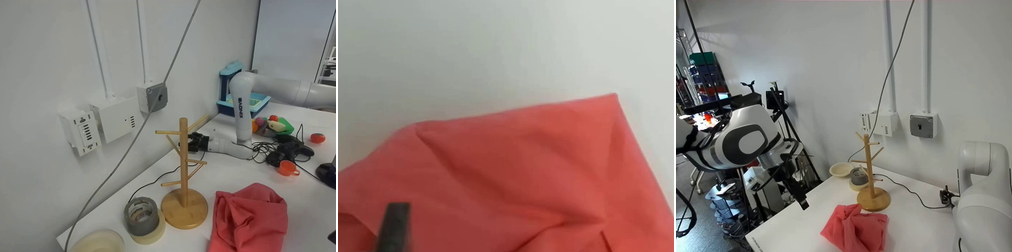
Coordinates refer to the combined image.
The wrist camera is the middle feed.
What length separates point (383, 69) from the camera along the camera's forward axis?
0.408 m

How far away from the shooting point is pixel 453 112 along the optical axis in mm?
426

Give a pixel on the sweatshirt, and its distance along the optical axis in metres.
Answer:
(519, 172), 0.424 metres

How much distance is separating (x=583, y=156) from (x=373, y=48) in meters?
0.184

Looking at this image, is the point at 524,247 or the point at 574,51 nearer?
the point at 574,51

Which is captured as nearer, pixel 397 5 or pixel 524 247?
pixel 397 5

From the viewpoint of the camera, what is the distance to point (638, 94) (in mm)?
415

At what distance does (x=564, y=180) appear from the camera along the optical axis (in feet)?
1.417

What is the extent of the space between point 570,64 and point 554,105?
0.107 ft

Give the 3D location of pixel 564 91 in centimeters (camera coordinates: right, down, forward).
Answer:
(4.4, -2.6, 41.5)

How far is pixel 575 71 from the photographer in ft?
1.336

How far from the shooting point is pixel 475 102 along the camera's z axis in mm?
421

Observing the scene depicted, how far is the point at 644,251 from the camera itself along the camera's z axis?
0.470 meters

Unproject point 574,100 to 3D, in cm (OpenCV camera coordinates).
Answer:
(5.2, -2.0, 41.9)

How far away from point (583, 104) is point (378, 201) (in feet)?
0.558

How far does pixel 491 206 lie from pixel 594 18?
16.4 centimetres

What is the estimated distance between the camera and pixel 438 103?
421 mm
